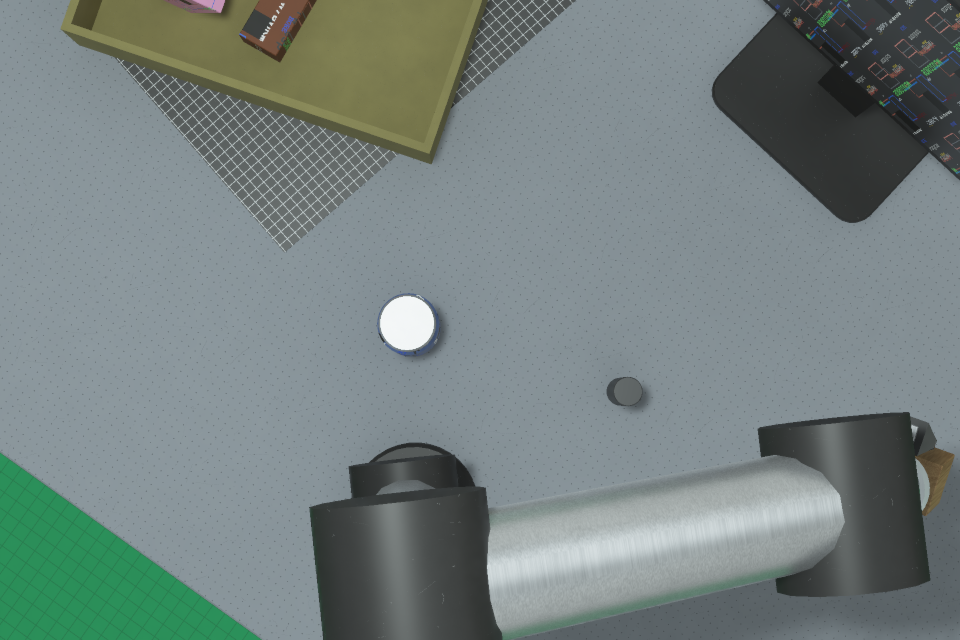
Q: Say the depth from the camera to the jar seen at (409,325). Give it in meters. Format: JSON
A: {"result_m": 1.59}
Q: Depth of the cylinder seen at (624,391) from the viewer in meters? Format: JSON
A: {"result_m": 1.60}
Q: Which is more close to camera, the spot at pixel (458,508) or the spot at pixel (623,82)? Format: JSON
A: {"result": "spot at pixel (458,508)"}
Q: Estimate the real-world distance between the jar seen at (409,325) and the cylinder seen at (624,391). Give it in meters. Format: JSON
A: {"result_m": 0.23}
